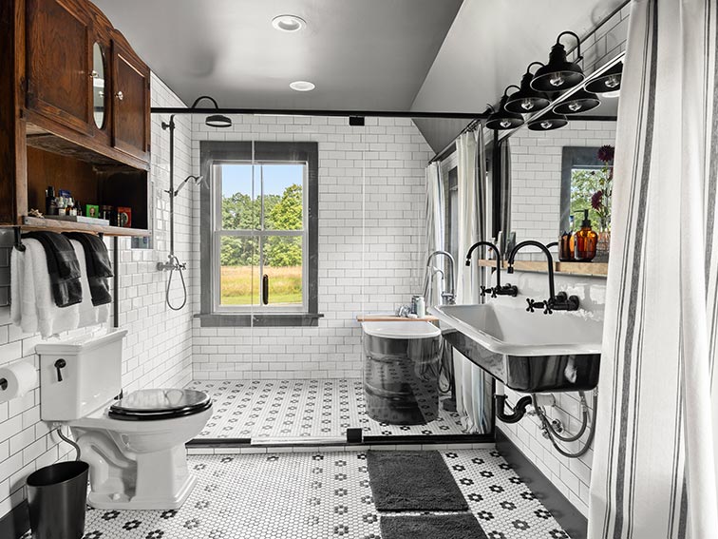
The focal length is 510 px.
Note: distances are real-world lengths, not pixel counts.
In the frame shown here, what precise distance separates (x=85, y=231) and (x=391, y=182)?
1786 mm

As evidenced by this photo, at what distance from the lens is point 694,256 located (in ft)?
4.14

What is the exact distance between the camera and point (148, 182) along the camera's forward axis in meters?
2.86

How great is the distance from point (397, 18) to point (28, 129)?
6.05ft

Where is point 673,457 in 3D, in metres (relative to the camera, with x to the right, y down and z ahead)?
(0.84, 0.50, 1.34)

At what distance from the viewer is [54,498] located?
2.14 m

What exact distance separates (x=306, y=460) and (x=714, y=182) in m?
2.58

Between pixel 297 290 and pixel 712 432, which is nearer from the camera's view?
pixel 712 432

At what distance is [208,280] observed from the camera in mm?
3121

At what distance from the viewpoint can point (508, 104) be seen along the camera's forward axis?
246cm

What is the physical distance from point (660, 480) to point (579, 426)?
33.8 inches

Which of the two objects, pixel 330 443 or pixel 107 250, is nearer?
pixel 107 250

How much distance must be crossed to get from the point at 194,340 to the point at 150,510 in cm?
101

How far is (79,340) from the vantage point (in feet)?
8.35

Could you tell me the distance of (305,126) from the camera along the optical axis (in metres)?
3.20

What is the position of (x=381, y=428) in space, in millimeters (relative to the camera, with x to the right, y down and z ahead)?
(146, 1037, 3305)

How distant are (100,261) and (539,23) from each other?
234 centimetres

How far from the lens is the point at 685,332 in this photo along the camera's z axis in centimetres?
125

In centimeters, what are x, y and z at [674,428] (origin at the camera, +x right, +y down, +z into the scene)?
(84, 42, 134)

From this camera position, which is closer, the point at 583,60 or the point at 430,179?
the point at 583,60

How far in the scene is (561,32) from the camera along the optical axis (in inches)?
88.5

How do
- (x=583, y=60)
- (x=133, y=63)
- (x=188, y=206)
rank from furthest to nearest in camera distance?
(x=188, y=206) → (x=133, y=63) → (x=583, y=60)

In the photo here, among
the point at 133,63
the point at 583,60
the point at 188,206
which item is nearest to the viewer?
the point at 583,60
